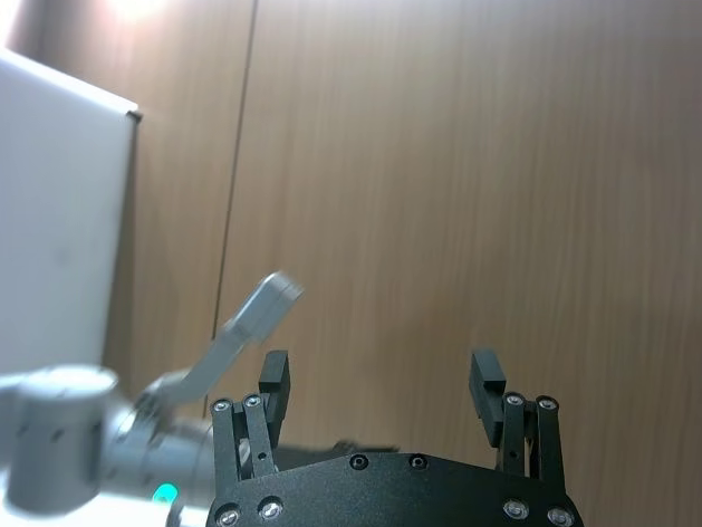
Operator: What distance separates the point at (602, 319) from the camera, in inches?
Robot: 16.7
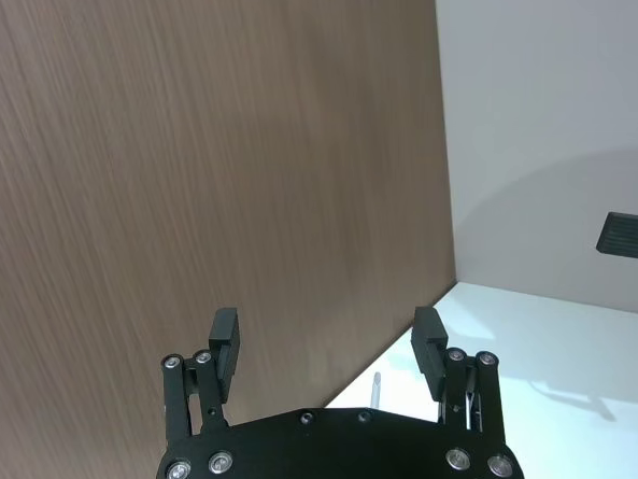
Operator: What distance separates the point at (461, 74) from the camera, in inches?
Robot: 25.2
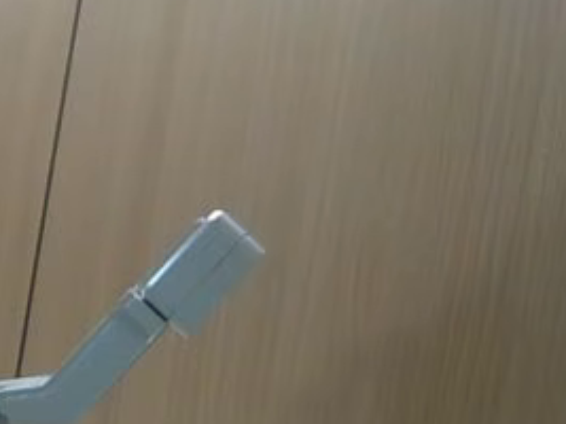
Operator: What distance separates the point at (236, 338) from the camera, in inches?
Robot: 24.2
